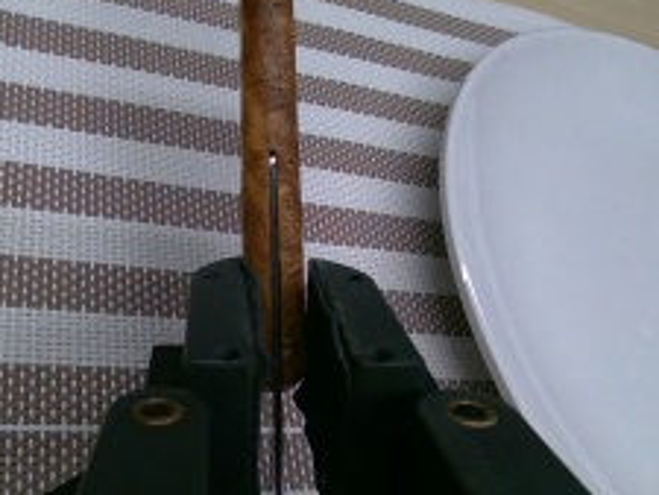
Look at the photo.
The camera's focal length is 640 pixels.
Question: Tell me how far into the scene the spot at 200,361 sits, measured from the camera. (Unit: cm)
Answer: 7.4 cm.

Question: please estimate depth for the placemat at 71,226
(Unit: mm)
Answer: 128 mm.

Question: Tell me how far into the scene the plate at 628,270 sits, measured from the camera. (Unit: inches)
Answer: 8.0 in.

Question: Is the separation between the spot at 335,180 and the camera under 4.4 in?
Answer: No.

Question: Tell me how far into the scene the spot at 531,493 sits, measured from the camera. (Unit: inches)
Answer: 2.4 in.

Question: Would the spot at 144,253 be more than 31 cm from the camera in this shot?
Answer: No.

